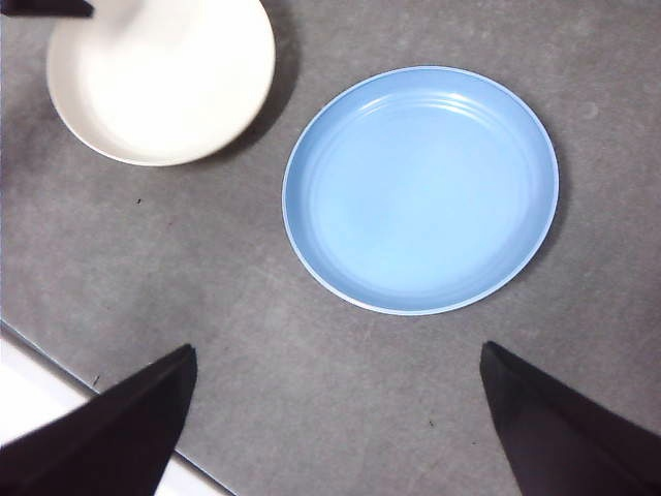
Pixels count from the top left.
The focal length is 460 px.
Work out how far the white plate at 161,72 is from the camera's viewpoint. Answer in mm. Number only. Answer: 454
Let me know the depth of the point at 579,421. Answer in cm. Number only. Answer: 8.2
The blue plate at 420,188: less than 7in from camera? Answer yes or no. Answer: No
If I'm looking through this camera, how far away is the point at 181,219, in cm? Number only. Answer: 40.9
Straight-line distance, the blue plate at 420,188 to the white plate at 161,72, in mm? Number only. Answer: 281
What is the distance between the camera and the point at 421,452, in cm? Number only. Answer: 30.7
